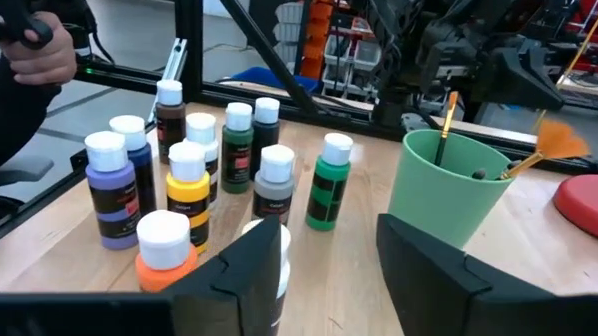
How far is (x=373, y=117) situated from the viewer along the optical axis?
56.6 centimetres

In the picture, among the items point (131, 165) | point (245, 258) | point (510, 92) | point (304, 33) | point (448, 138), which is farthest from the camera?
point (304, 33)

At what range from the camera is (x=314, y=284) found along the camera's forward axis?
27.6 cm

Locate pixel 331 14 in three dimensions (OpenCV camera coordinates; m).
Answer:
(0.212, -1.006, 2.133)

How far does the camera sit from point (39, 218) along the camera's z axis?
0.295 m

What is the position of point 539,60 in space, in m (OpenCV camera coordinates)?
(0.254, -0.113, 0.342)

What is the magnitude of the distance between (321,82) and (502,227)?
1.905 metres

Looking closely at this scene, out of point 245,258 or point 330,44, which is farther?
point 330,44

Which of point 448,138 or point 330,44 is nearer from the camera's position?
point 448,138

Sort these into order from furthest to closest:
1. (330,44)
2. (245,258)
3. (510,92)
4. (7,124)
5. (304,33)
(304,33) > (330,44) > (7,124) > (510,92) > (245,258)

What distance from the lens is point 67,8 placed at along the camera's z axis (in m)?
0.538

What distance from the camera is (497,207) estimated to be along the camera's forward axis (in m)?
0.428

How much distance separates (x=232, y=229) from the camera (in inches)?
12.65

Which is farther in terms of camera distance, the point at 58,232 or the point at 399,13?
the point at 399,13

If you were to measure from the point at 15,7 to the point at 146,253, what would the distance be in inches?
15.04

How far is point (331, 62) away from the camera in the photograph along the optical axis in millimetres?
2121

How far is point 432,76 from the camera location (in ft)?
1.121

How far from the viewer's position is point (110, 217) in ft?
0.845

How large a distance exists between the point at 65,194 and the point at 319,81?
1991 mm

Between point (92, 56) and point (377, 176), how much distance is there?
584 millimetres

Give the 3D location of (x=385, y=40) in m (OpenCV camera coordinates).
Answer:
(0.138, -0.204, 0.521)

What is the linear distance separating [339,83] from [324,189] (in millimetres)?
1946

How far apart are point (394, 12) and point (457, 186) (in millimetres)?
375
